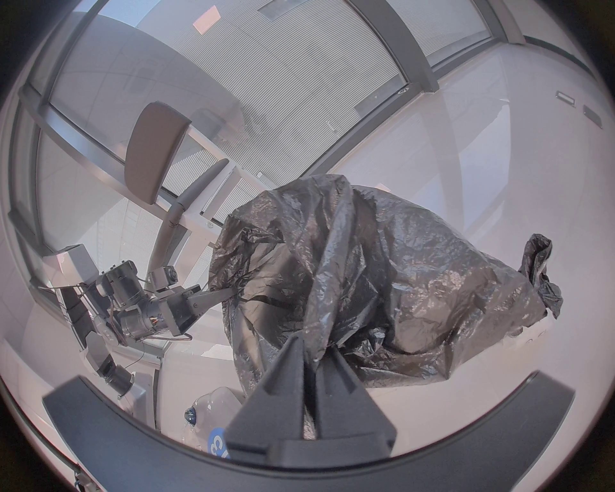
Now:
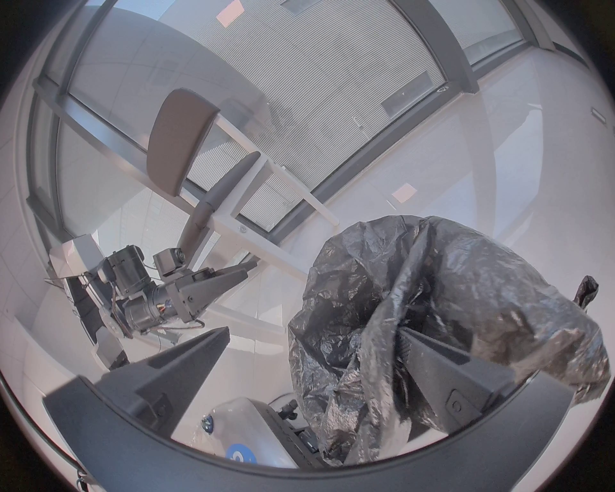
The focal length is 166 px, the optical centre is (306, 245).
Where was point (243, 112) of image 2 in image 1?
[215, 121]
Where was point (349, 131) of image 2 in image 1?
[316, 134]
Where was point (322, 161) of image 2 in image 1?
[291, 164]
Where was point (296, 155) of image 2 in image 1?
[267, 159]
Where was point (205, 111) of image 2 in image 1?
[178, 124]
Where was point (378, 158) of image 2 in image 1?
[344, 158]
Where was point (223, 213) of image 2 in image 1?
[193, 212]
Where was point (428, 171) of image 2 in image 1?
[388, 166]
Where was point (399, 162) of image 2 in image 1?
[363, 160]
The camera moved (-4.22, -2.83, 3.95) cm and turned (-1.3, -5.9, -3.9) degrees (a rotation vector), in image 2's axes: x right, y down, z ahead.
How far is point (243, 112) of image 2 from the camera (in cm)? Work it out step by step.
Match in image 1: (215, 121)
Lens distortion: too large to triangulate
Depth: about 60.9 cm
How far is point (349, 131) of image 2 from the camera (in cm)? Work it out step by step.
Match in image 1: (316, 134)
Lens distortion: too large to triangulate
Depth: about 71.3 cm
